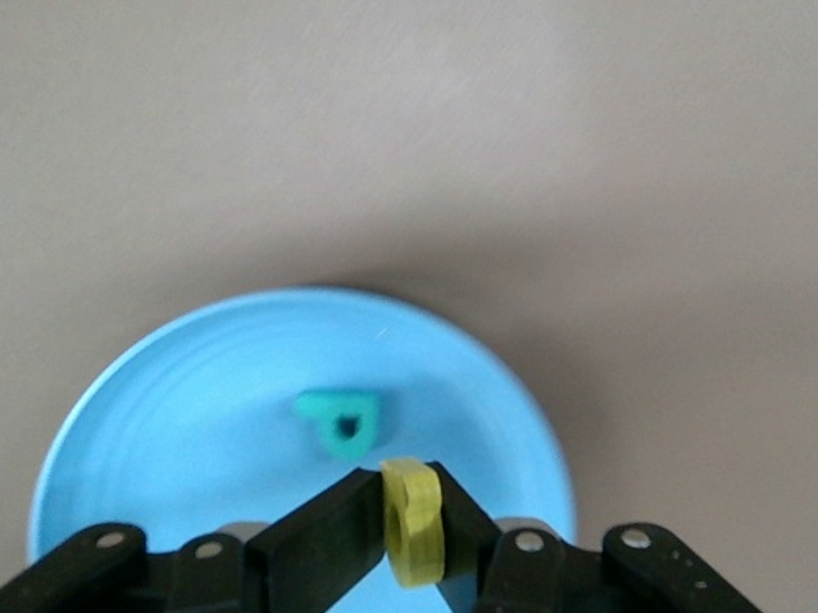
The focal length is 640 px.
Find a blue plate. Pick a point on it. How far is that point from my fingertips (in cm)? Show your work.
Where the fingertips would meet: pixel (398, 489), depth ≈ 16.4 cm
Blue plate: pixel (238, 410), depth ≈ 24.2 cm
Forward = object depth - fingertip depth = 24.2 - 16.4 = 7.8 cm
Right of the fingertips ≈ -6.6 cm
Down from the fingertips ≈ -0.1 cm
Distance = sqrt(forward^2 + right^2 + down^2) = sqrt(7.8^2 + (-6.6)^2 + (-0.1)^2) = 10.2 cm
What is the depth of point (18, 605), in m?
0.090
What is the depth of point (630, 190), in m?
0.251
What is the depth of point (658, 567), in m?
0.098
